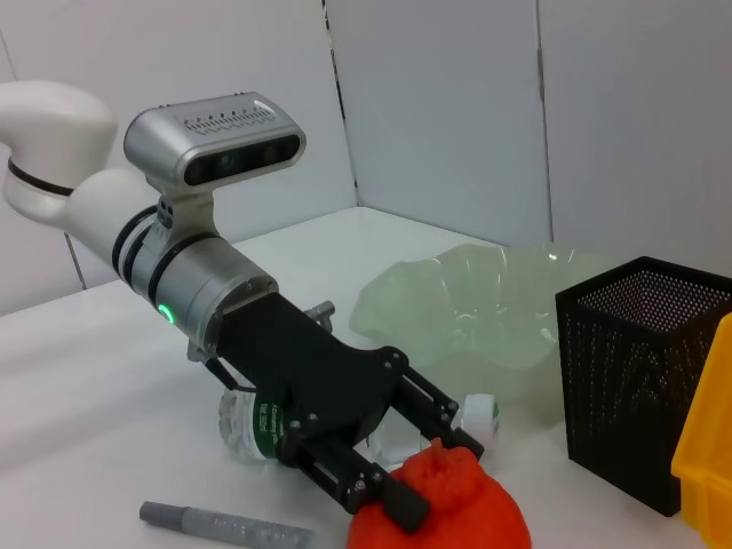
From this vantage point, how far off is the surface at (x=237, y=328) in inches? 14.6 inches from the camera.
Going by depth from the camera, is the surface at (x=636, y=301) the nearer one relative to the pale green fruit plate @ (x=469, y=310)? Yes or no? Yes
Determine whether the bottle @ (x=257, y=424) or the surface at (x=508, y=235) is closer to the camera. The bottle @ (x=257, y=424) is closer.
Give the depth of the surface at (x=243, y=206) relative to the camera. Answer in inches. Somewhere near 37.8 inches.
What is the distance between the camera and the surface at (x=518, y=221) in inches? Maybe 29.7 inches.
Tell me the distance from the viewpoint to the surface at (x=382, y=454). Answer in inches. Estimated at 16.7 inches.
